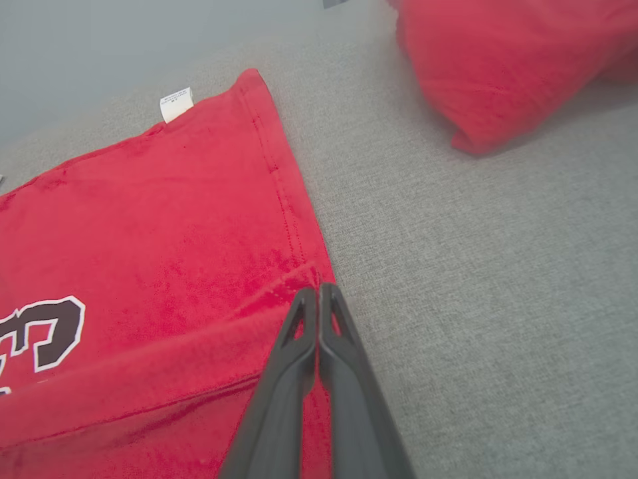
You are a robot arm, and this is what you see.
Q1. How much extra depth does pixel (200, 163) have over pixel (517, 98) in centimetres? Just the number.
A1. 6.6

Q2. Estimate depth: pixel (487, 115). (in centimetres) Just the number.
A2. 16.3

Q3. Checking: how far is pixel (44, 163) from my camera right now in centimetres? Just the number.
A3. 28.5

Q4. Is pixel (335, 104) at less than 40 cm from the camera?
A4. yes

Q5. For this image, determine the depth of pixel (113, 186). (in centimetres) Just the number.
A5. 23.1

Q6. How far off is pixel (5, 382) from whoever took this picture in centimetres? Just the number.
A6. 16.4

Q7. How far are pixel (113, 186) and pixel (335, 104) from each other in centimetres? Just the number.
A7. 16.5

